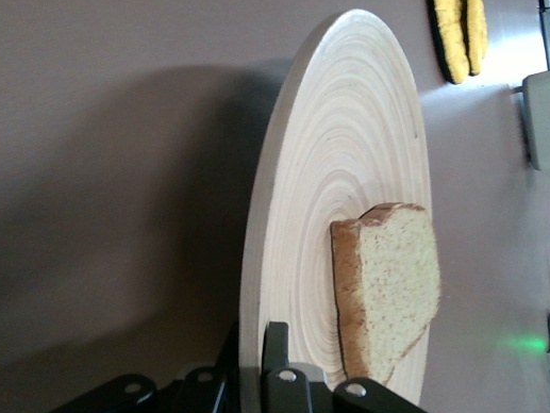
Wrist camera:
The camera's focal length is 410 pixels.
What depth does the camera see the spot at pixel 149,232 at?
The depth is 19.8 centimeters.
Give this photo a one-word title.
Toast
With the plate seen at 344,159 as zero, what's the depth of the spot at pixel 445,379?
Depth difference is 22.7 centimeters.
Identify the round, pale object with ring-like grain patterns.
It is a round wooden board or plate.
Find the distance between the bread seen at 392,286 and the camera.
Depth: 26.2 centimeters.
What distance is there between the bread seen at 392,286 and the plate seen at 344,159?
My estimate is 8.8 centimeters.
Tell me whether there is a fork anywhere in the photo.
No, there is no fork in view.
